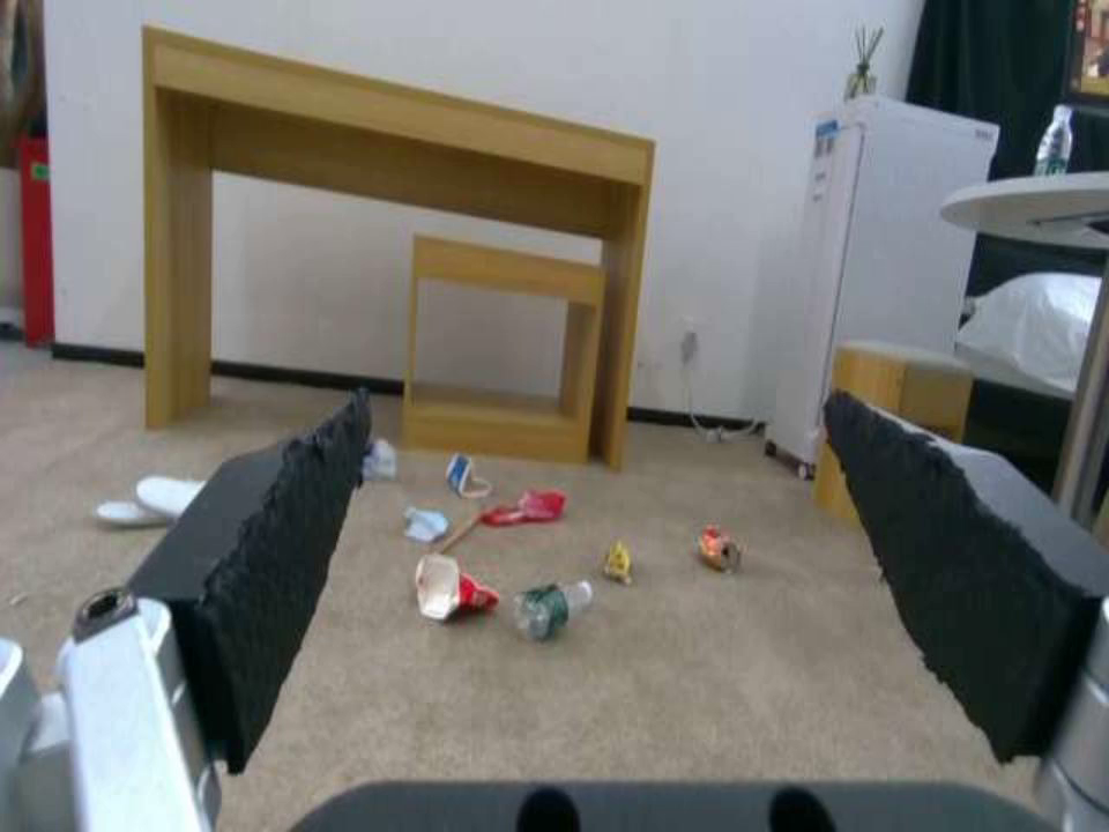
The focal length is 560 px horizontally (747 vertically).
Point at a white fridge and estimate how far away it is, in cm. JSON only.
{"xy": [879, 273], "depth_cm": 193.6}
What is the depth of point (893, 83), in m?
2.467
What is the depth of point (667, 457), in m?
2.043
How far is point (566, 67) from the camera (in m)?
2.166
